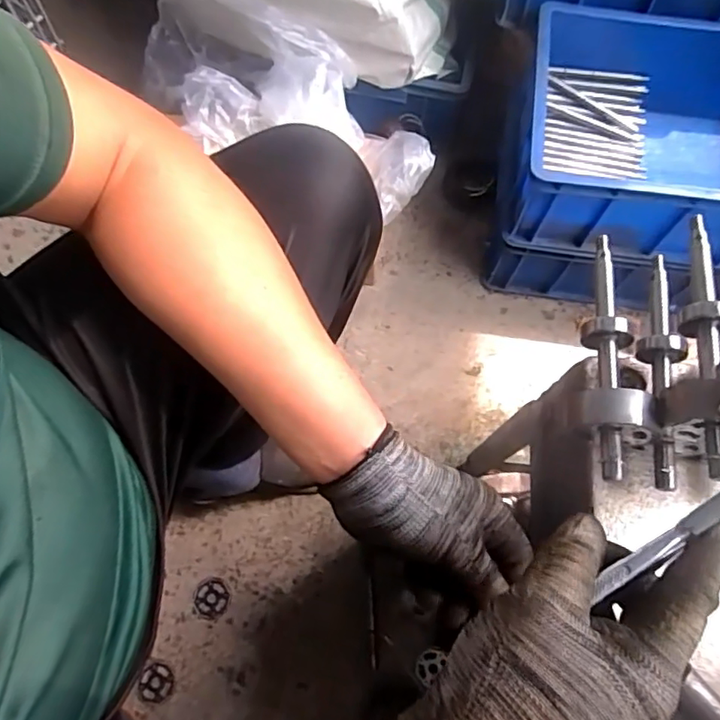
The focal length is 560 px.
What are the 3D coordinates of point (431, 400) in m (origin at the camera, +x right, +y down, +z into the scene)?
(0.109, 0.061, 0.854)

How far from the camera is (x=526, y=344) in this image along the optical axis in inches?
34.55

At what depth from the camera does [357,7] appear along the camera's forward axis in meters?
0.755

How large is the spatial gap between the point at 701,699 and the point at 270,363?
0.314m

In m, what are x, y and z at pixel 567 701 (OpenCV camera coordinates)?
(0.083, 0.136, 0.224)

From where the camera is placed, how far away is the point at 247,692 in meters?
0.713

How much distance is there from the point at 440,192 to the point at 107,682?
83.3cm

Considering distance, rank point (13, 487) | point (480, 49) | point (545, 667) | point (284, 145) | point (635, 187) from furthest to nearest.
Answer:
point (480, 49) → point (635, 187) → point (284, 145) → point (13, 487) → point (545, 667)

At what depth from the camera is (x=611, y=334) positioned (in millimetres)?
345

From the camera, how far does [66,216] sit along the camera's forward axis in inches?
13.87

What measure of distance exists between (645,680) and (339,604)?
576mm

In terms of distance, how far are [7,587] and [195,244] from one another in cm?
20.5

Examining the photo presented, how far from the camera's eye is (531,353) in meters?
0.872

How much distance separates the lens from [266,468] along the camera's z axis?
73.4 cm

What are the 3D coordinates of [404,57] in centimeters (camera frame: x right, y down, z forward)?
(6.4, -43.5, 80.9)

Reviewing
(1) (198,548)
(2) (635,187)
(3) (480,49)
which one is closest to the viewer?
(2) (635,187)

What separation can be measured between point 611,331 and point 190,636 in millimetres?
664

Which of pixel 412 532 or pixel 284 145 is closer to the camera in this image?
pixel 412 532

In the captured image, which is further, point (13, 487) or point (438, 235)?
point (438, 235)

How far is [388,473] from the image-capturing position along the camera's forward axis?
344 mm

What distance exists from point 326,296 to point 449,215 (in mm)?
561

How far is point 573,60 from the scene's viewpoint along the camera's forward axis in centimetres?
80.3
